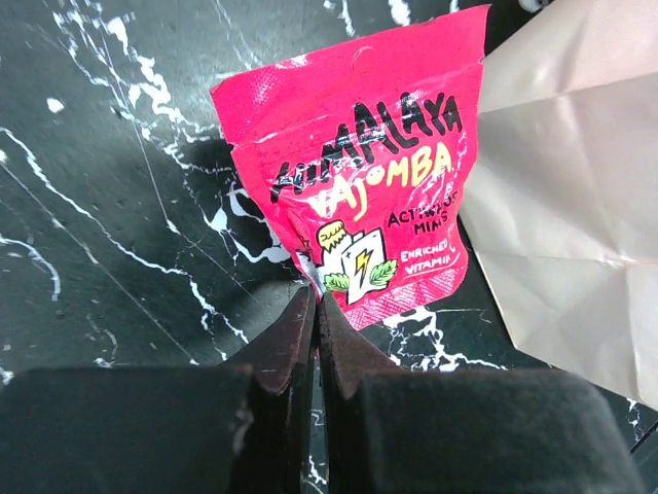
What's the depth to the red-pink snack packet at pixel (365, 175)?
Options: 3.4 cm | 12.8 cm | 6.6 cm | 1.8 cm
12.8 cm
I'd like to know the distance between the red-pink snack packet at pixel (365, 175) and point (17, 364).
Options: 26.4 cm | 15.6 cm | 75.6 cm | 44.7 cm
15.6 cm
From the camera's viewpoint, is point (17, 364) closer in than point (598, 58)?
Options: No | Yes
No
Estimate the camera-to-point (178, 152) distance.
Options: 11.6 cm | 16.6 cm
16.6 cm
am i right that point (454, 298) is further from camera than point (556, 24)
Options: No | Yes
Yes
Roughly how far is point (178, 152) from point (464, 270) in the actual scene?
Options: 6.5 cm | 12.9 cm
12.9 cm
